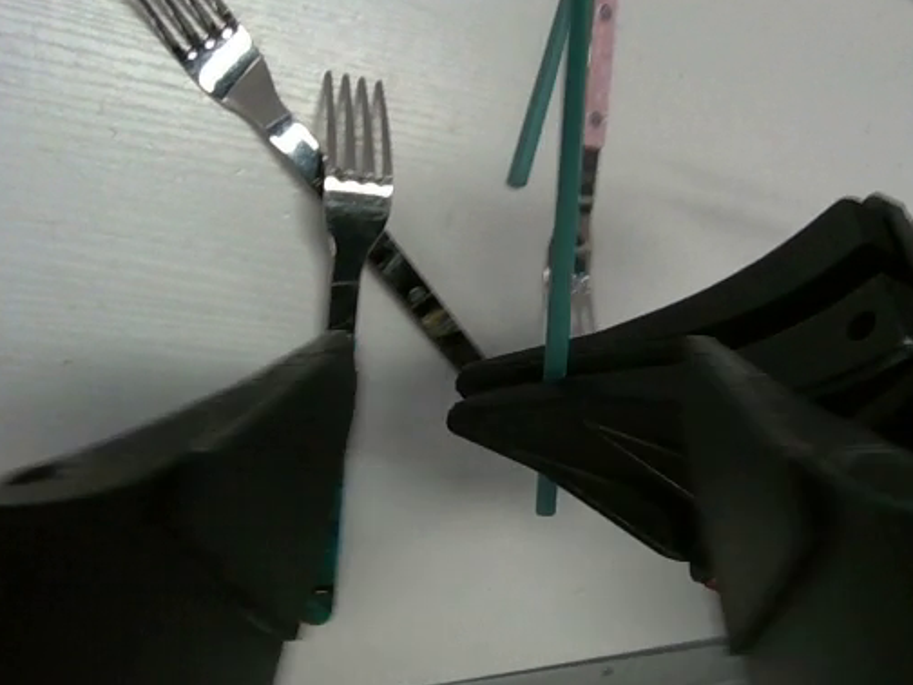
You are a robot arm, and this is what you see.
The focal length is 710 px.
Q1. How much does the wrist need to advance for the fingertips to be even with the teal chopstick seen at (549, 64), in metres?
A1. 0.182 m

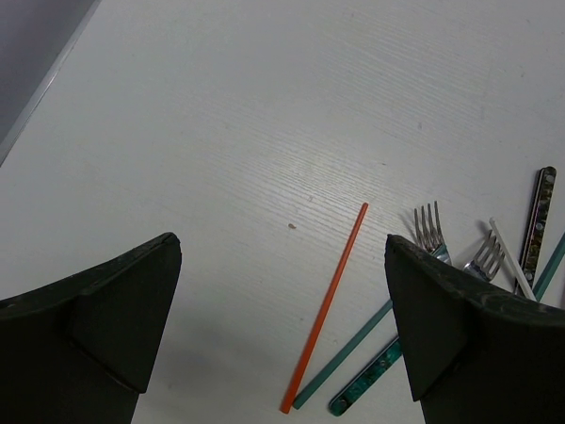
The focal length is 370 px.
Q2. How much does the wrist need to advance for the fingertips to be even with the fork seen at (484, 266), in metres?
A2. 0.083 m

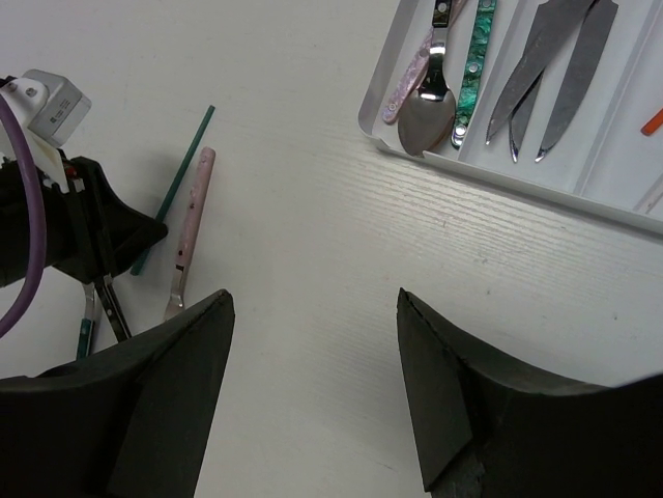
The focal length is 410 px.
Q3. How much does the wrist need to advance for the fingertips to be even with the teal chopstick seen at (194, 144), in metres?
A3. 0.253 m

